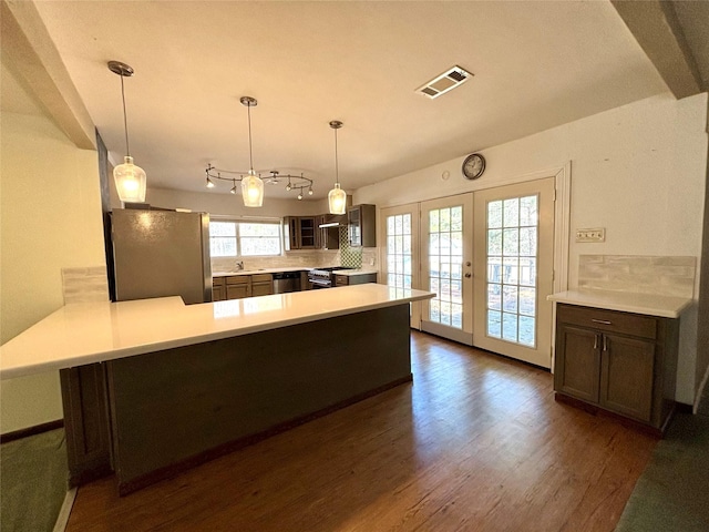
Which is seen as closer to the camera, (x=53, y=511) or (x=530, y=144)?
(x=53, y=511)

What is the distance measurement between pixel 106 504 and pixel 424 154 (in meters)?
3.80

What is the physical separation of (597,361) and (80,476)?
3.37m

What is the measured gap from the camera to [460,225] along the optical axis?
11.9 feet

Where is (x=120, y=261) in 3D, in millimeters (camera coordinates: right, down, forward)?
(-1939, -41, 2438)

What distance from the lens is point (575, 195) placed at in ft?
8.62

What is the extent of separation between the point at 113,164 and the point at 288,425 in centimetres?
353

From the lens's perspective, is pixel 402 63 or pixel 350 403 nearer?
pixel 402 63

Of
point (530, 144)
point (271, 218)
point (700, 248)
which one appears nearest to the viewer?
point (700, 248)

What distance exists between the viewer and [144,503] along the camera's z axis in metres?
1.51

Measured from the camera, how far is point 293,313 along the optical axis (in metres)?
1.82

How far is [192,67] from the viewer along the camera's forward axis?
168 centimetres

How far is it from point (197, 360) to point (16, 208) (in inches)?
69.6

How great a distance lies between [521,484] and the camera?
159 cm

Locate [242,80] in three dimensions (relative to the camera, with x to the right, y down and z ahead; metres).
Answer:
(-0.70, -1.15, 1.83)

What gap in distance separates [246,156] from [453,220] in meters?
2.58

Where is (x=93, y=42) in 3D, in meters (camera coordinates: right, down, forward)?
(-1.30, -1.11, 1.47)

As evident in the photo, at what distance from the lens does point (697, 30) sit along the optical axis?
4.95ft

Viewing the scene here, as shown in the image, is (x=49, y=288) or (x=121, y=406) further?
(x=49, y=288)

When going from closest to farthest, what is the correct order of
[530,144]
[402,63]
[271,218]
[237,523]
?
[237,523] → [402,63] → [530,144] → [271,218]

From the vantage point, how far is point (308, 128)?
2584mm

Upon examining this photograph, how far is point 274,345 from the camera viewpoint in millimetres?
2051

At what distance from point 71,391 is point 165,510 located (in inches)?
32.3
